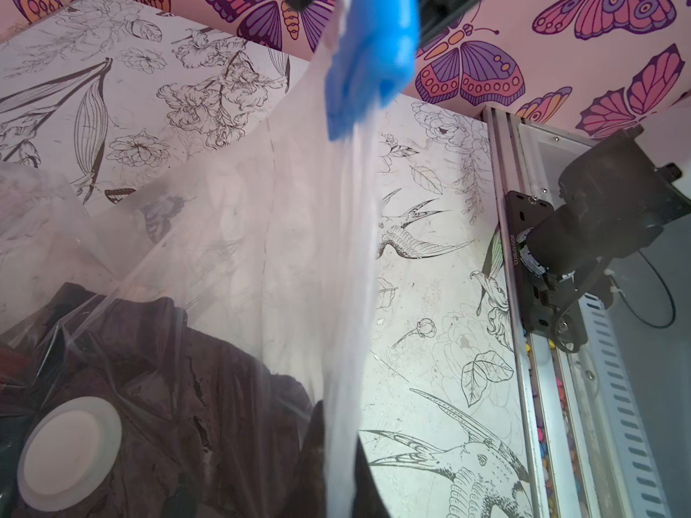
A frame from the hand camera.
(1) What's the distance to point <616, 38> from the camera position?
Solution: Roughly 43.5 cm from the viewpoint.
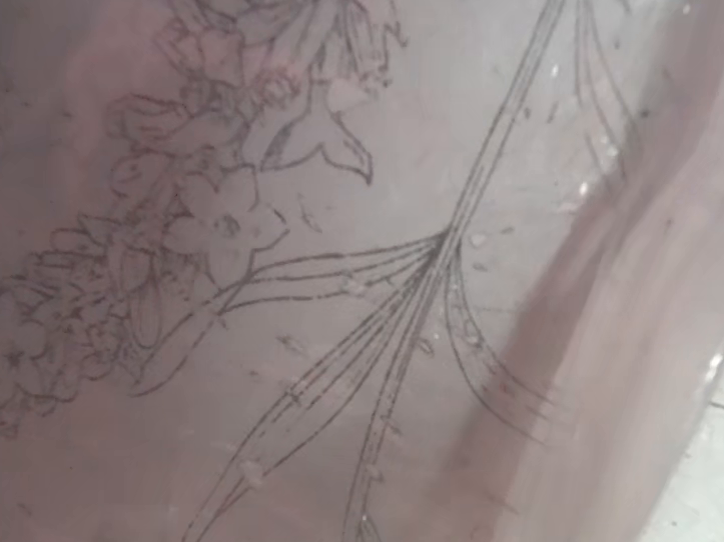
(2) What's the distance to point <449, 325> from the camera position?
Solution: Roughly 12.0 cm from the viewpoint.
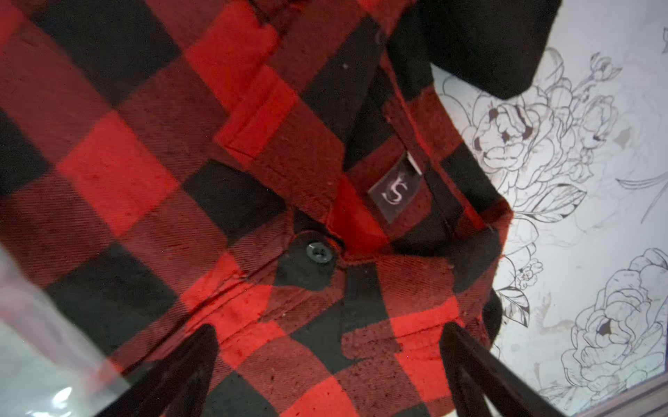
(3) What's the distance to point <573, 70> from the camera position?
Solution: Roughly 15.1 cm from the viewpoint.
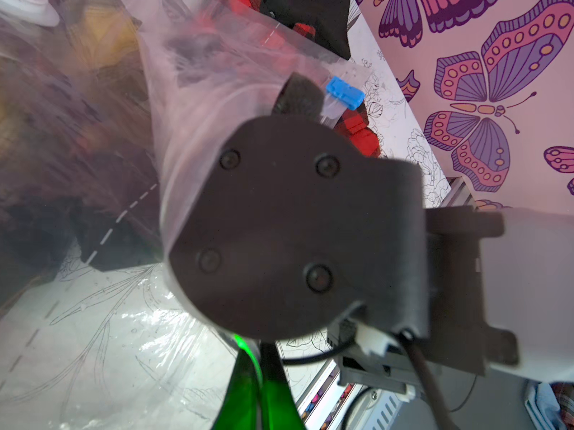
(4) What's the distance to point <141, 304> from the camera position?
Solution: Roughly 21.3 cm from the viewpoint.
